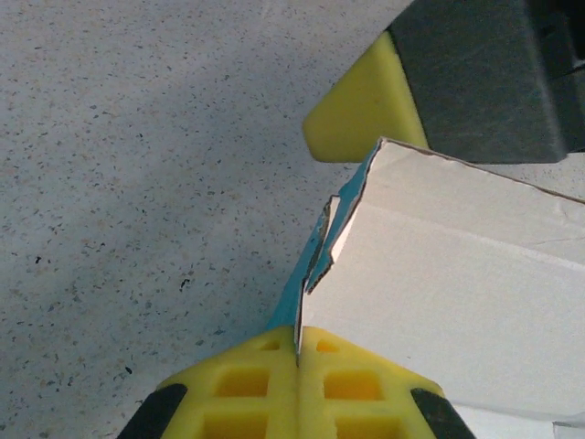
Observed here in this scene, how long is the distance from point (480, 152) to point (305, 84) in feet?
0.87

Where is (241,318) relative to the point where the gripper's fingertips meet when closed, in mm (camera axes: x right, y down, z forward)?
(-31, 23, 113)

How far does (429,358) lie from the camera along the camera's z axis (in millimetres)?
173

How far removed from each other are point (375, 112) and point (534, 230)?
0.209 feet

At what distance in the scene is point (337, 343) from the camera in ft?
0.26

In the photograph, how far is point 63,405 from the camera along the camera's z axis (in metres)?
0.16

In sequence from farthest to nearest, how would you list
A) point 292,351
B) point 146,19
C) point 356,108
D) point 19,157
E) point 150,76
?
1. point 146,19
2. point 150,76
3. point 19,157
4. point 356,108
5. point 292,351

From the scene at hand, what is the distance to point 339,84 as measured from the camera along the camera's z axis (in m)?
0.10

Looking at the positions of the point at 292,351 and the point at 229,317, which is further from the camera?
the point at 229,317

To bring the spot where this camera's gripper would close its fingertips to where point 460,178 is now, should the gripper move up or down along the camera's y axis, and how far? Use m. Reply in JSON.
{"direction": "up", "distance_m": 0.045}

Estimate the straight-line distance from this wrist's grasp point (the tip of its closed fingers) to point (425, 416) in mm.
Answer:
43

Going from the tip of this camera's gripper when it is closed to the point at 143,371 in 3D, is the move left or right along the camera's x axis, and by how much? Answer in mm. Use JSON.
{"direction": "left", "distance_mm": 77}

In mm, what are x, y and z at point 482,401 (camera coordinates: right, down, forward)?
(108, 104, 201)

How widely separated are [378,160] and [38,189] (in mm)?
210

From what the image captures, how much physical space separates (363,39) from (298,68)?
0.11m

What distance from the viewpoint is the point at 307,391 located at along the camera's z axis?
0.06 metres

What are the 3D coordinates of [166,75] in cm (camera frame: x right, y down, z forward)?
(-10.2, -11.6, 28.6)

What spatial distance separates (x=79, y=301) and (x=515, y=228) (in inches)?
7.95

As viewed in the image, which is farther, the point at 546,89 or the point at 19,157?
the point at 19,157

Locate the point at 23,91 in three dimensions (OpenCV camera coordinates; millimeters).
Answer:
(-184, -87, 241)

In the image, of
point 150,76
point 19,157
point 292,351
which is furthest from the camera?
point 150,76

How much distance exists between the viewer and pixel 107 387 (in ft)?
0.56

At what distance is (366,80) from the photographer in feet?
0.31

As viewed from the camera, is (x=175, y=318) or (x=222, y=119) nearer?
(x=175, y=318)

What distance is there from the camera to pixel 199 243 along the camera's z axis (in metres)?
0.22

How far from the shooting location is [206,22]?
0.33 metres

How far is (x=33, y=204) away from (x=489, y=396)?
11.11 inches
